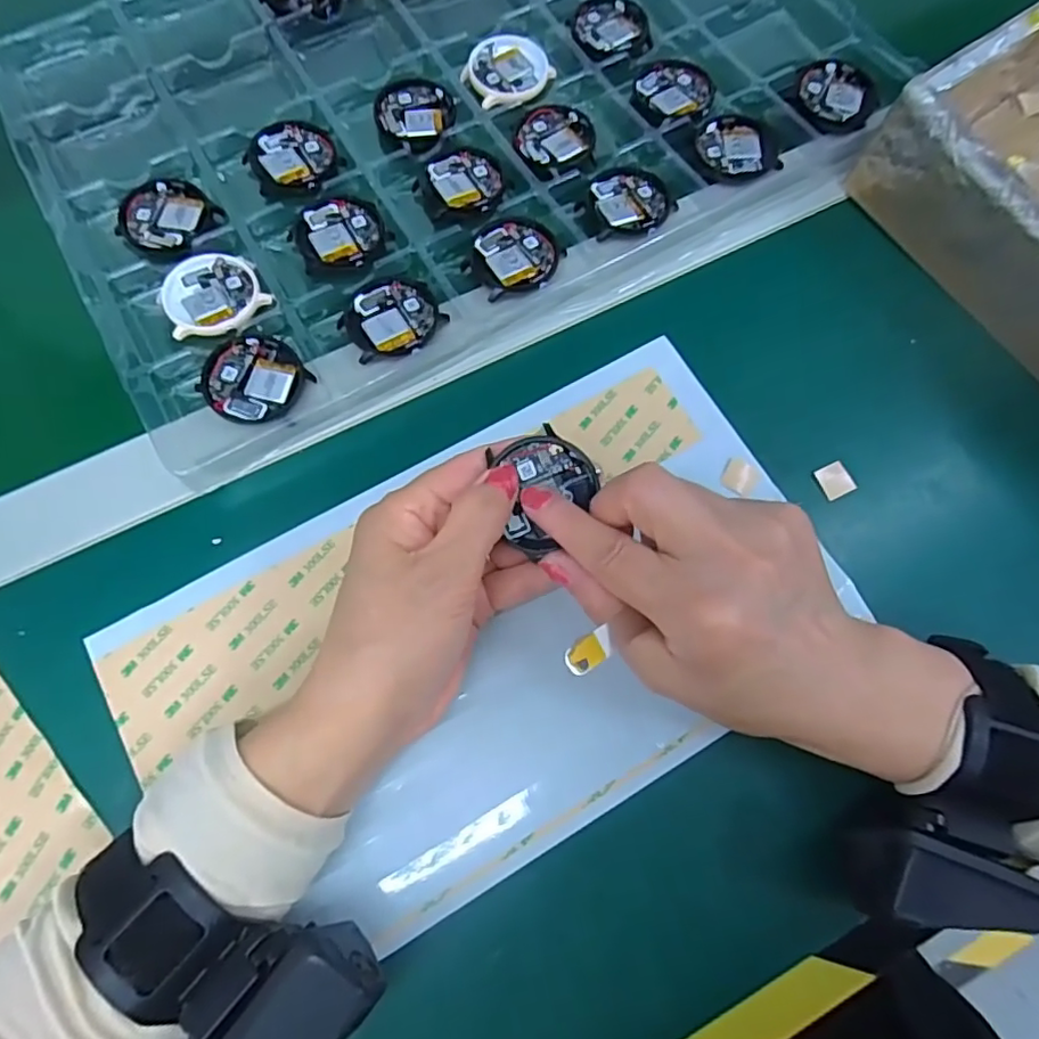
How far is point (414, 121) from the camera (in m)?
0.353
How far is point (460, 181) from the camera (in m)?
0.337
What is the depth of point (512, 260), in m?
0.321
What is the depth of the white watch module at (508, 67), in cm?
36.4
